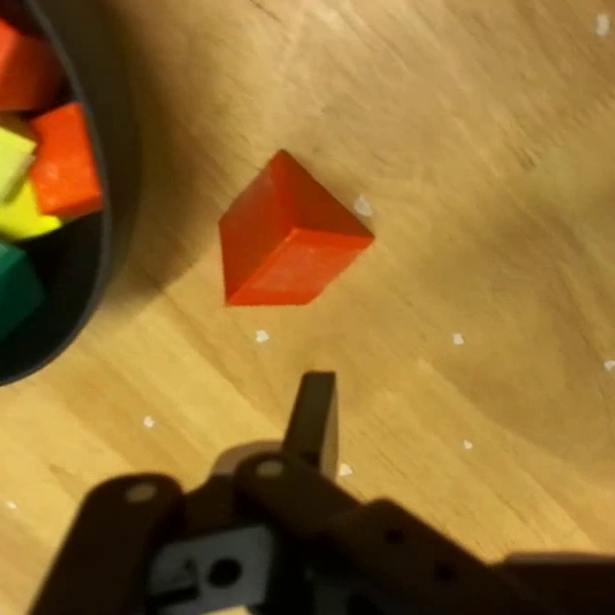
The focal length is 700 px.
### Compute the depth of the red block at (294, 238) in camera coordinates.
22.1 centimeters.

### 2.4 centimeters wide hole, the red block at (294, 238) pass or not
No.

